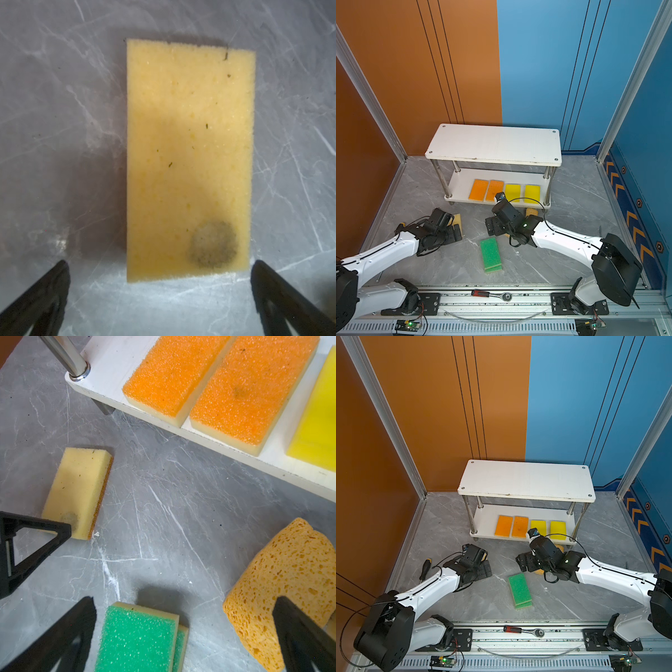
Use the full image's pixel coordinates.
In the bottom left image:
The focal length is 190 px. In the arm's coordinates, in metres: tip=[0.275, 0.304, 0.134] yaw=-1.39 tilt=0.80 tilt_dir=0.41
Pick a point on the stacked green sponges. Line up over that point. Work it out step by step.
Stacked green sponges: pixel (136, 638)
Spot straight below the gripper: (210, 582)
Gap right in the image ≈ -0.062 m
Gap up in the image ≈ -0.041 m
Image right, in the arm's axes = (cos(yaw), sin(yaw)) = (cos(-1.39), sin(-1.39)) = (0.180, -0.984)
Image up, in the arm's axes = (-sin(yaw), cos(yaw)) = (0.984, 0.180)
Move = gap right × image right + gap up × image up = -0.062 × (0.180, -0.984) + (-0.041) × (0.984, 0.180) = (-0.052, 0.054) m
New position = tip + move = (0.275, 0.304) + (-0.052, 0.054) = (0.223, 0.358) m
Length of the move = √((-0.052)² + 0.054²) = 0.075 m
Lined up before moving (within 0.02 m)? 0.075 ≥ 0.02, so no
